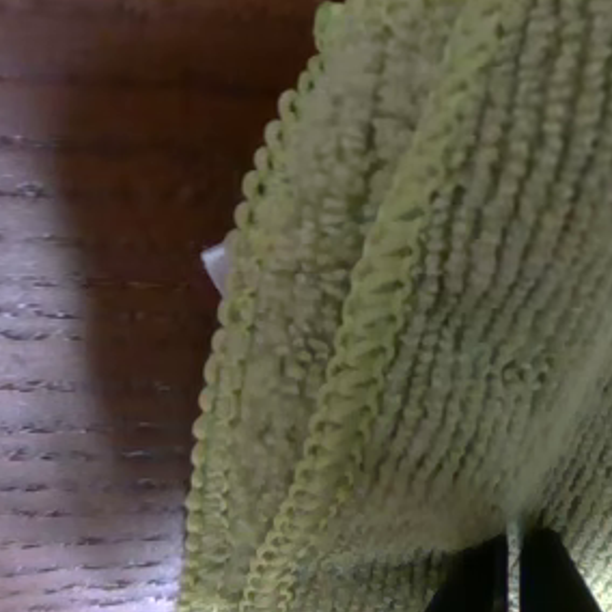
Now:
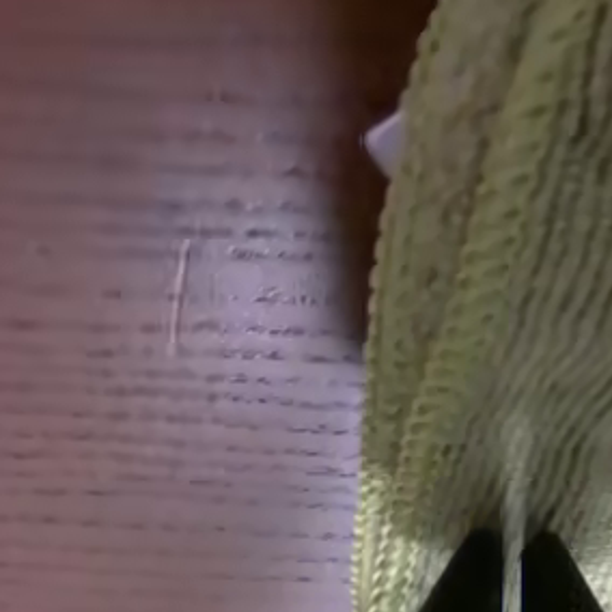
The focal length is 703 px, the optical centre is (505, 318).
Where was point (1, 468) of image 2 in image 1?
out of view
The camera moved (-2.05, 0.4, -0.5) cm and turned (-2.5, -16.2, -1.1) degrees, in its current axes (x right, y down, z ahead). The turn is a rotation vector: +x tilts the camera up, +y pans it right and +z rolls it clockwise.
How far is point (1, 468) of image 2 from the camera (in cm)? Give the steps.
In image 1: out of view, so can't triangulate
Depth by eye ≈ 9.5 cm
